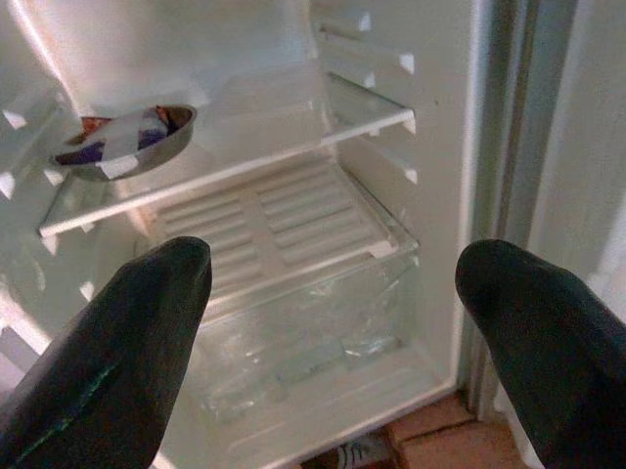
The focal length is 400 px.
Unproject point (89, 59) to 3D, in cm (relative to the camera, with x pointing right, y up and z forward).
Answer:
(-28.7, 22.6, 50.9)

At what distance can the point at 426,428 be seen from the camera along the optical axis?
608 mm

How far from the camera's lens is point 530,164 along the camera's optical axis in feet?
1.058

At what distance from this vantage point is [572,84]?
0.260 m

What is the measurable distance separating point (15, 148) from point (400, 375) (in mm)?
573

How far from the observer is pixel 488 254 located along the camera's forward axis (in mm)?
91

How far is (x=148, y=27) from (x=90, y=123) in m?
0.146

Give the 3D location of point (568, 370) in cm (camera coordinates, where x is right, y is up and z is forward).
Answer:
(4.2, -2.2, 6.6)

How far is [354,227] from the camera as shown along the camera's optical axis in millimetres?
533

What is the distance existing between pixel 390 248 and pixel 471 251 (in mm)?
417

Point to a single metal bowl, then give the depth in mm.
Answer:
[122, 147], 405 mm

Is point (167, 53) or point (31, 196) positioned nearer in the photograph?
point (31, 196)

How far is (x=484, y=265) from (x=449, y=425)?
0.610m

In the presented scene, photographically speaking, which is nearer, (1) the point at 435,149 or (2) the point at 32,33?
(1) the point at 435,149

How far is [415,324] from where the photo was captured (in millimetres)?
629

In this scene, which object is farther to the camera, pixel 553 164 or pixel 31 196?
pixel 31 196

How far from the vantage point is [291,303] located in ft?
1.741

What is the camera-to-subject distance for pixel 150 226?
2.041 feet
